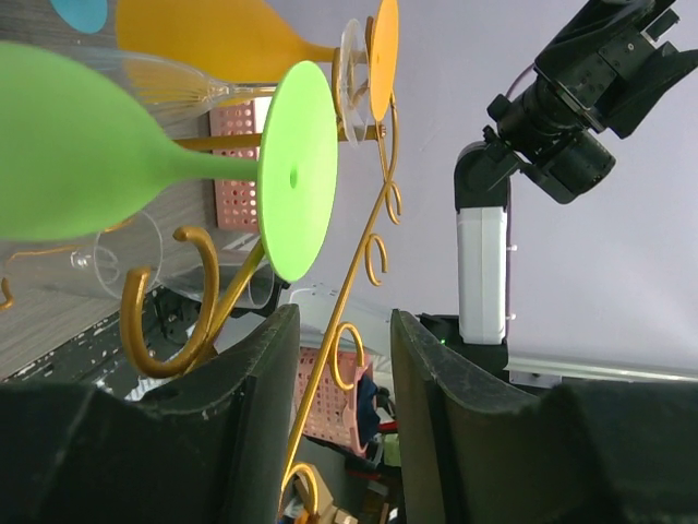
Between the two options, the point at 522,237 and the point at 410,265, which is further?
the point at 410,265

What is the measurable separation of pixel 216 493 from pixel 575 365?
3.124 feet

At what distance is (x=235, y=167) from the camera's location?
15.4cm

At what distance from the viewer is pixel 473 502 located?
6.3 cm

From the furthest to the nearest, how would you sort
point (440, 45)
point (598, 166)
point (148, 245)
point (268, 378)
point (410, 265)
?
1. point (410, 265)
2. point (440, 45)
3. point (148, 245)
4. point (598, 166)
5. point (268, 378)

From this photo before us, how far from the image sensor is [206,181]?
67.0 cm

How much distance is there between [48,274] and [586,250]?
82.5 cm

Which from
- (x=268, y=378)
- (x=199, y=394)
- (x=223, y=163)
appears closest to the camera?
(x=199, y=394)

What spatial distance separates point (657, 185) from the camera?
0.723m

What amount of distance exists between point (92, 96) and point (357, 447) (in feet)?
3.408

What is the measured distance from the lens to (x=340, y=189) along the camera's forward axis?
2.846ft

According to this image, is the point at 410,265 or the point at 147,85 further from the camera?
the point at 410,265

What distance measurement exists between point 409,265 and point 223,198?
40.1cm

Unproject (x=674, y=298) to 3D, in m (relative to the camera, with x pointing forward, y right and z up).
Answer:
(0.781, 0.601, -0.064)

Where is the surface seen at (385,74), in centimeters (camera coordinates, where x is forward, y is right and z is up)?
(27.7, 2.4, 12.3)

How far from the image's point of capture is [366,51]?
0.794 ft

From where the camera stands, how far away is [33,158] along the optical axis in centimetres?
14.8

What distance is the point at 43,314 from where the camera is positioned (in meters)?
0.415

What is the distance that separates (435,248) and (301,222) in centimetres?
73.3

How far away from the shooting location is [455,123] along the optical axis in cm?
77.1

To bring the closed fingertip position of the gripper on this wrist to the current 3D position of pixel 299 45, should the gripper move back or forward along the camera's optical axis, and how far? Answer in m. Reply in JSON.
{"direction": "forward", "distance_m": 0.127}

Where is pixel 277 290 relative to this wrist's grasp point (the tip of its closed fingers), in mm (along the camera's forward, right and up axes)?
(450, -98, -21)

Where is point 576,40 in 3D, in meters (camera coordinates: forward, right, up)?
(0.323, 0.174, 0.170)

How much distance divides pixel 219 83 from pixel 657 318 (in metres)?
0.892

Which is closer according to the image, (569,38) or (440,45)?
(569,38)

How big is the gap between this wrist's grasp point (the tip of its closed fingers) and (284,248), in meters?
0.030

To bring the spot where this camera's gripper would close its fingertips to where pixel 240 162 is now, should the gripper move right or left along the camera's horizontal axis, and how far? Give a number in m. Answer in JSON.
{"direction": "left", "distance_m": 0.037}
